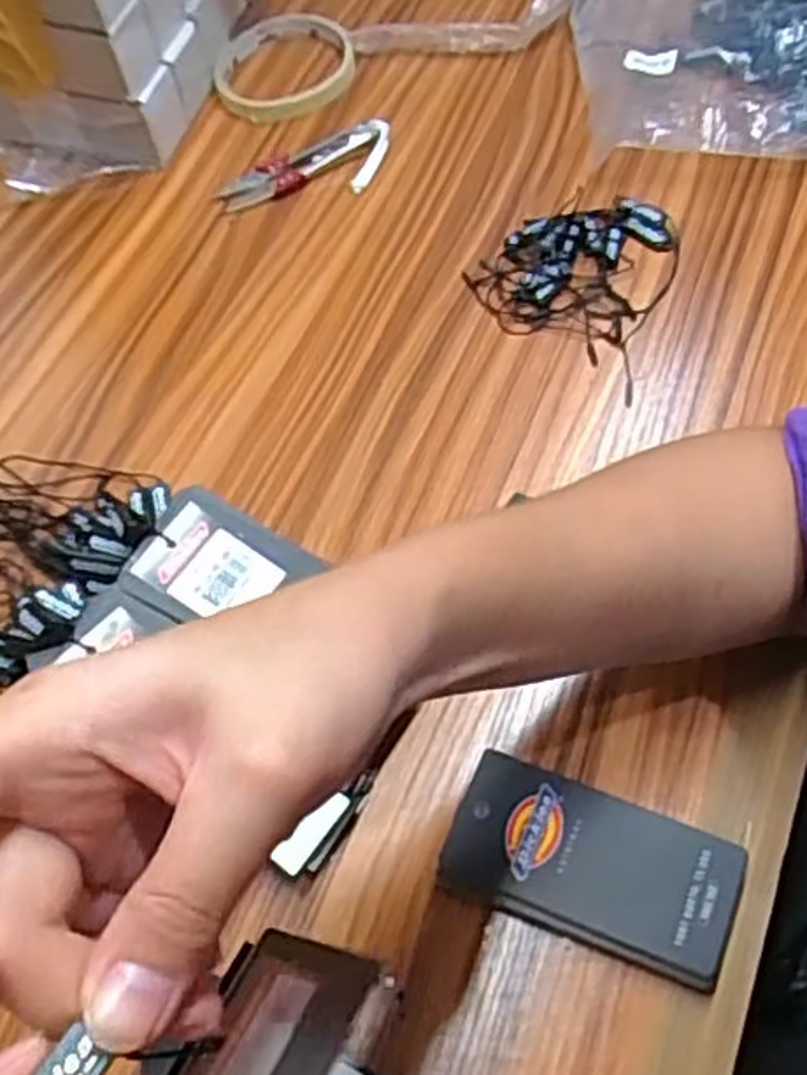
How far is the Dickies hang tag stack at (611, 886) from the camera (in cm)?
38.7
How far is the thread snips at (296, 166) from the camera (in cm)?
58.3
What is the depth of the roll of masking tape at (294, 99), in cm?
62.2
